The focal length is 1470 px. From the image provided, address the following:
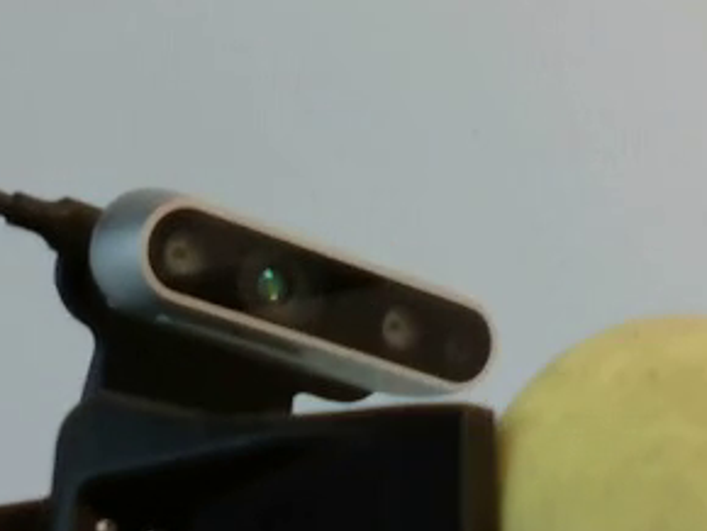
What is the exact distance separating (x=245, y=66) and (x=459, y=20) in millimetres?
88

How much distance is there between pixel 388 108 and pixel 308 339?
31.9cm

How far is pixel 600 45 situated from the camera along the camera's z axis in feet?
1.969

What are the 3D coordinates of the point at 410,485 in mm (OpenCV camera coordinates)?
(7, 25, 169)

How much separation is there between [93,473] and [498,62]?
42.0 cm

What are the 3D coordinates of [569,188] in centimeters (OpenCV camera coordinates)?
(8.6, -3.1, 59.8)

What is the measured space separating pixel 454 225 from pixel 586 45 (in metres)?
0.088

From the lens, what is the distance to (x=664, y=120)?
0.599 metres

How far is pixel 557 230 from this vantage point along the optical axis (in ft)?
1.957

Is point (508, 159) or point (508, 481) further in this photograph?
point (508, 159)

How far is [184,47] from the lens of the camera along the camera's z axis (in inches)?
23.59

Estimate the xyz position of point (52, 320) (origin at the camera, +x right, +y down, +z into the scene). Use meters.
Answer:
(-0.120, 0.022, 0.586)

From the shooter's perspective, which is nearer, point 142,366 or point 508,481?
point 508,481

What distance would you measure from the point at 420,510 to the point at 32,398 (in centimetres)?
44.0

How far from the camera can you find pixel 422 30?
600 millimetres

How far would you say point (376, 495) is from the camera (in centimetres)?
17.3

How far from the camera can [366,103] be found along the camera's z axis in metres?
0.598

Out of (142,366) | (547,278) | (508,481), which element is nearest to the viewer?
(508,481)

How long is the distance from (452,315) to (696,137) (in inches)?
12.48

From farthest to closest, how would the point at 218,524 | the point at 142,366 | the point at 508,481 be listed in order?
the point at 142,366 > the point at 218,524 > the point at 508,481

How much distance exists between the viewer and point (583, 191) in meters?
0.598

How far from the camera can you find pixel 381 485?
173mm

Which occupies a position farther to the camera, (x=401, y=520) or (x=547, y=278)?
(x=547, y=278)
